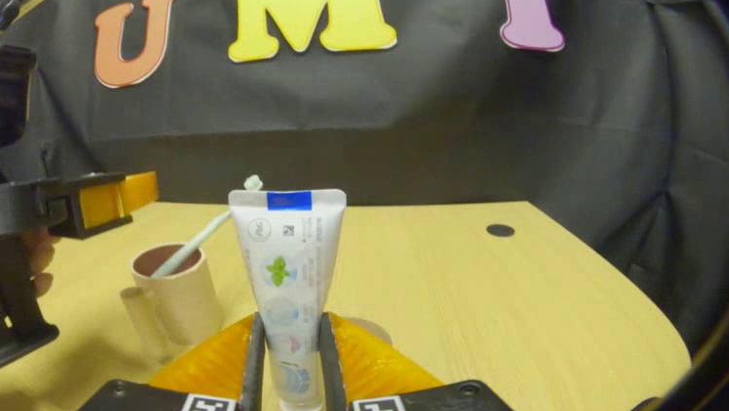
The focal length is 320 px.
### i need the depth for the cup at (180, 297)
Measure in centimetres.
22.4 centimetres or so.

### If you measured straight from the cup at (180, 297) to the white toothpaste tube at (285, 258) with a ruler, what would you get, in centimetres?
That's roughly 18.0 centimetres.

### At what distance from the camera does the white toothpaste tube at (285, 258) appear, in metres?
I'd say 0.112 metres.

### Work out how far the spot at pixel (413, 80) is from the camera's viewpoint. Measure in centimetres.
Roughly 54.3 centimetres from the viewpoint.

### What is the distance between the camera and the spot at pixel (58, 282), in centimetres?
About 27.4 centimetres from the camera.

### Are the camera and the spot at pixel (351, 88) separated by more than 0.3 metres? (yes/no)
Yes

